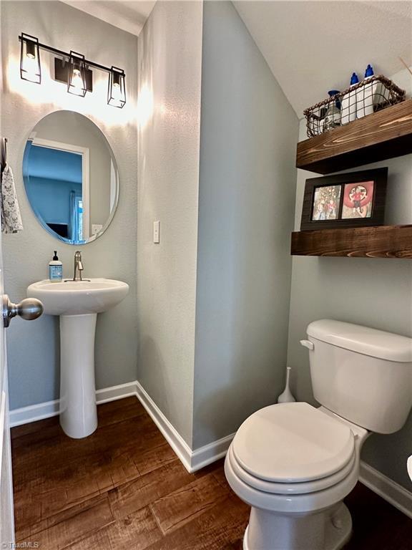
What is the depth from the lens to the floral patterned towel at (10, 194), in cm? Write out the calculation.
Edge pixels: (7, 163), (16, 233)
Real size across the line of sight ≈ 30.1 cm
Size in the image = √((16 − 7)² + (233 − 163)²) = 71 px
Focal length ≈ 280 px
Depth = focal length × real size / size in the image = 280 × 30.1 / 71 = 118.7 cm
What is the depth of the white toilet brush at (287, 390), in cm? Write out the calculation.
Edge pixels: (287, 366), (292, 402)
Real size across the line of sight ≈ 20.6 cm
Size in the image = √((292 − 287)² + (402 − 366)²) = 36 px
Depth = focal length × real size / size in the image = 280 × 20.6 / 36 = 160.2 cm
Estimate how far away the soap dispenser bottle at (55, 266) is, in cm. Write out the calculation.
Edge pixels: (55, 250), (55, 281)
Real size across the line of sight ≈ 18.1 cm
Size in the image = 281 − 250 = 31 px
Depth = focal length × real size / size in the image = 280 × 18.1 / 31 = 163.5 cm
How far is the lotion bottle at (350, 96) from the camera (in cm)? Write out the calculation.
Edge pixels: (352, 73), (348, 123)
Real size across the line of sight ≈ 20.5 cm
Size in the image = √((352 − 348)² + (123 − 73)²) = 50 px
Depth = focal length × real size / size in the image = 280 × 20.5 / 50 = 114.8 cm
